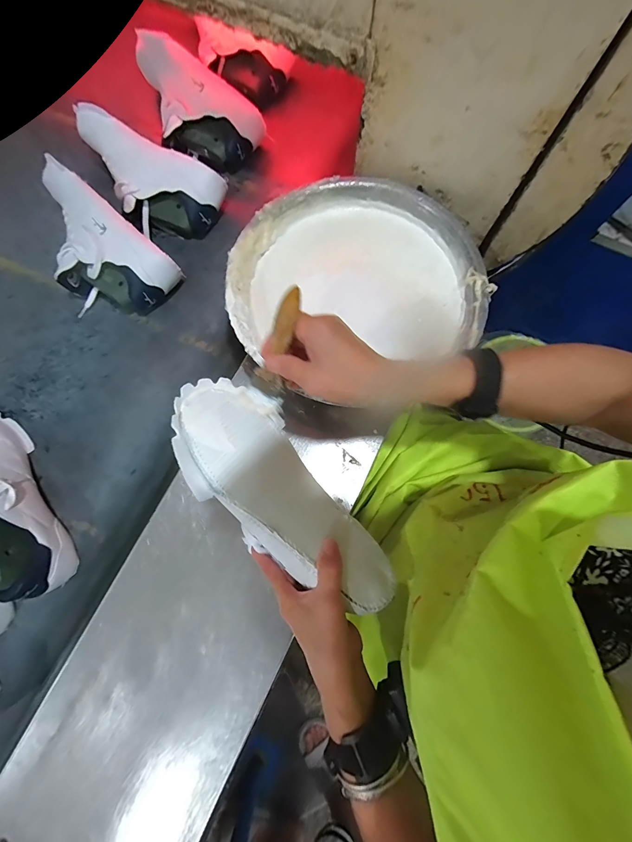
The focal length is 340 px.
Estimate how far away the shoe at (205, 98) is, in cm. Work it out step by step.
Edges: (135, 30), (265, 136)
True span across the line of sight ≈ 29.9 cm
Apparent span = √((265 - 135)² + (136 - 30)²) = 168 px
Depth = focal length × true span / apparent span = 340 × 29.9 / 168 = 60.5 cm
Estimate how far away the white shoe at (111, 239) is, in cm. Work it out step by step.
Edges: (44, 156), (183, 280)
True span across the line of sight ≈ 30.0 cm
Apparent span = √((183 - 44)² + (280 - 156)²) = 186 px
Depth = focal length × true span / apparent span = 340 × 30.0 / 186 = 54.8 cm
